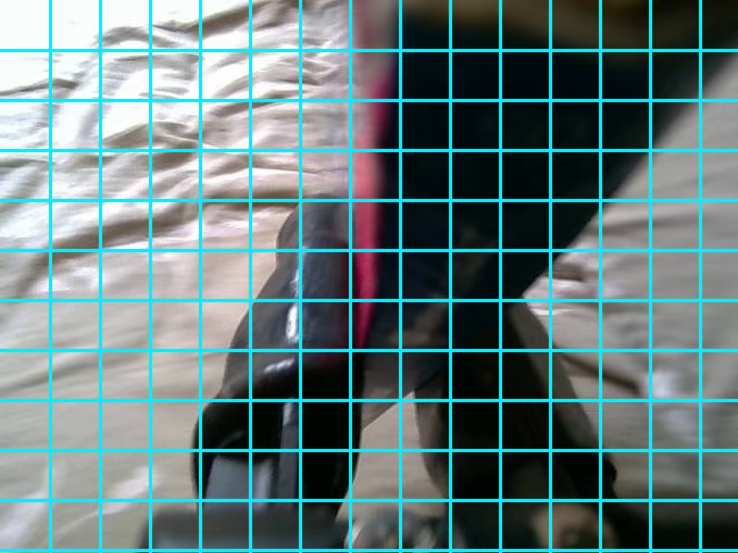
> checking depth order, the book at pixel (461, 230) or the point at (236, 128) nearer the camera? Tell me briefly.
Going with the book at pixel (461, 230).
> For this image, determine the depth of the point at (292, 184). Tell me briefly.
The camera is 37.3 cm from the point at (292, 184).
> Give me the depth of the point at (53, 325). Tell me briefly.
The point at (53, 325) sits about 32.2 cm away.
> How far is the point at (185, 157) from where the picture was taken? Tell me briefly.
Estimated at 41.0 cm.
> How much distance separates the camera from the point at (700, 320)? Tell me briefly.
20.1 cm or so.
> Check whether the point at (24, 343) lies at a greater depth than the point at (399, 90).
Yes.
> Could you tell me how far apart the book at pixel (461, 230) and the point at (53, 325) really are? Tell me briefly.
Approximately 35.7 cm.
